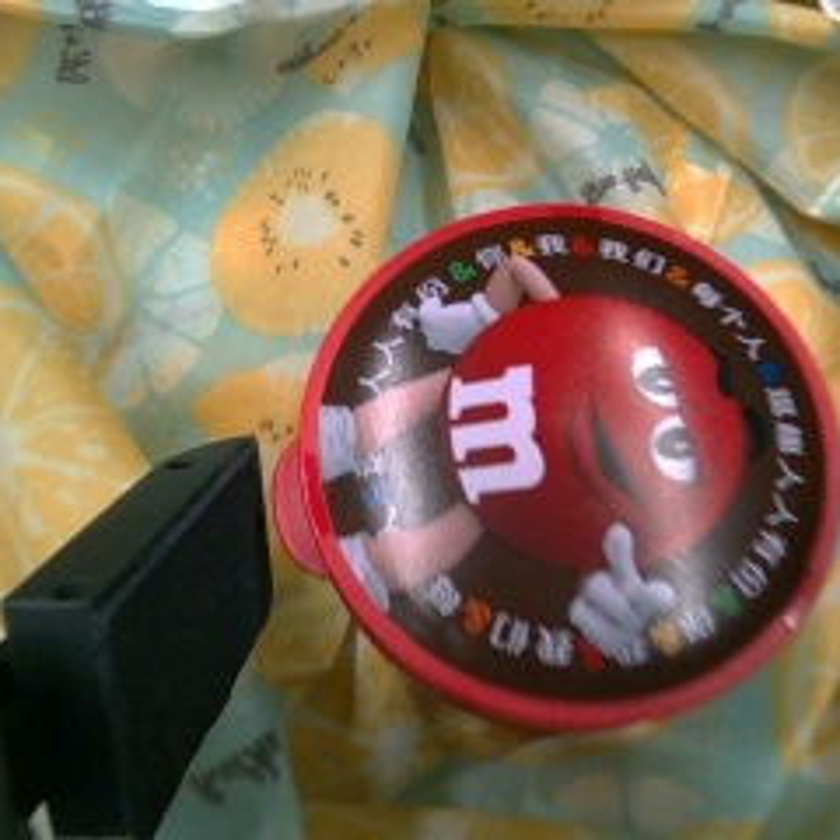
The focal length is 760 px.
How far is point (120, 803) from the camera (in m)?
0.062
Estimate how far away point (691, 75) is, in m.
0.169
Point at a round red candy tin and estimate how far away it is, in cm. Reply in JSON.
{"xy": [561, 481], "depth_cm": 11.2}
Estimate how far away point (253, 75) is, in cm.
15.3
